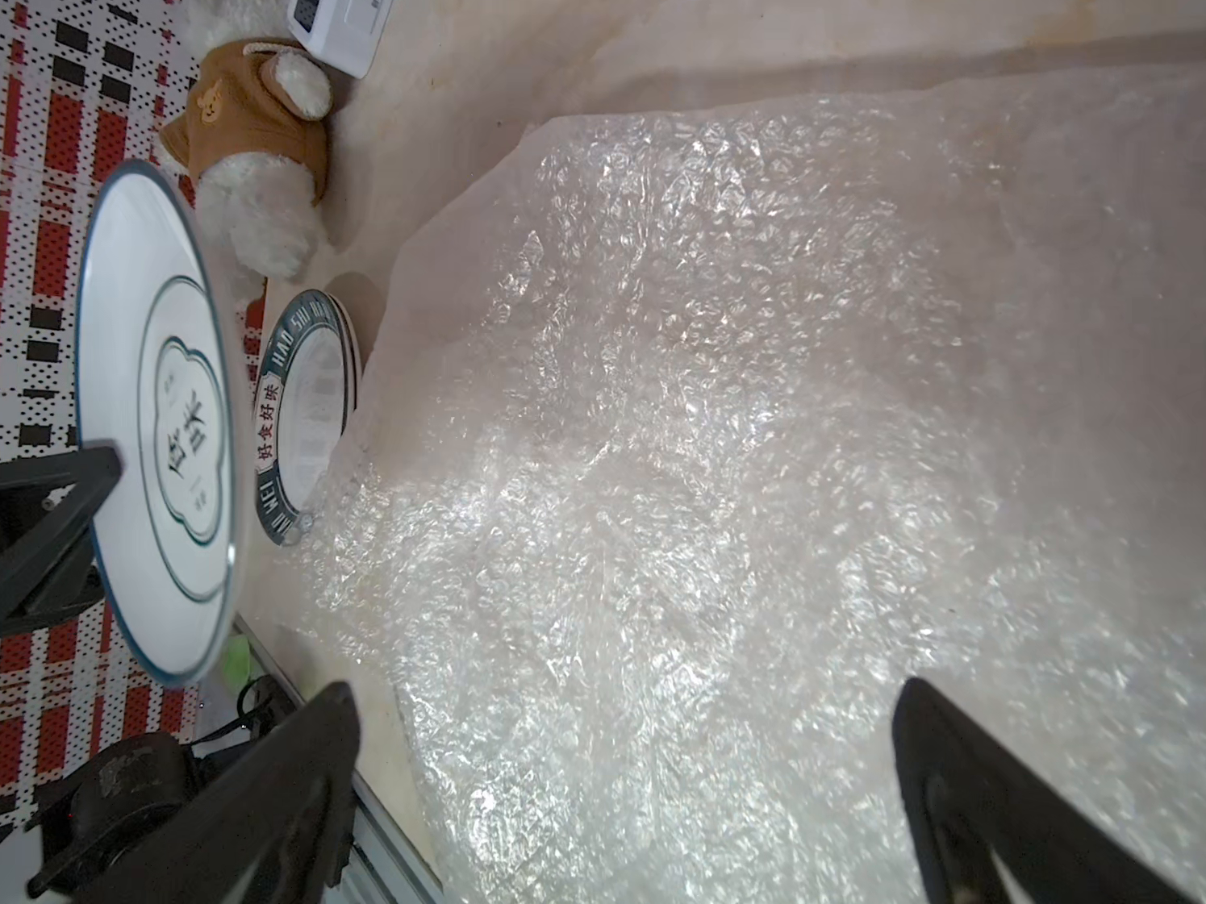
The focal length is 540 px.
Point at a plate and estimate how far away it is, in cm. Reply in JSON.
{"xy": [160, 351], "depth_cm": 21.9}
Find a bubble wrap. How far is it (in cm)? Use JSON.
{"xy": [853, 391], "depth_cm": 18.9}
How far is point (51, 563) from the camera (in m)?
0.25
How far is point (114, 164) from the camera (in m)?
0.57
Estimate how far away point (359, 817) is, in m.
0.40
